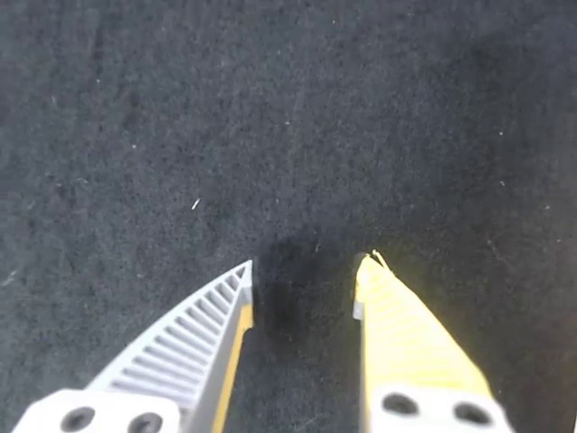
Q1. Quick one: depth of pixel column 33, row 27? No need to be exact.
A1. about 5 in

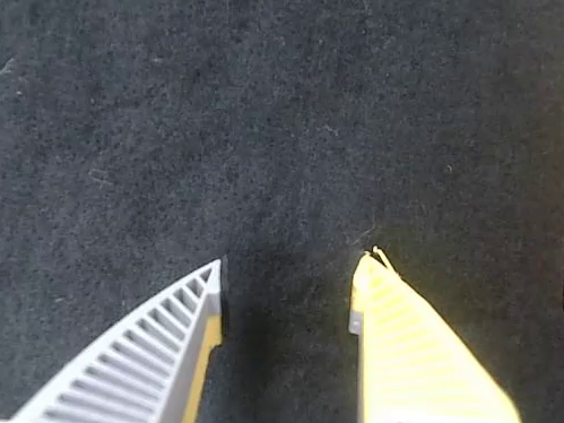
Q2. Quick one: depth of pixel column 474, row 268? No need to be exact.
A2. about 6 in

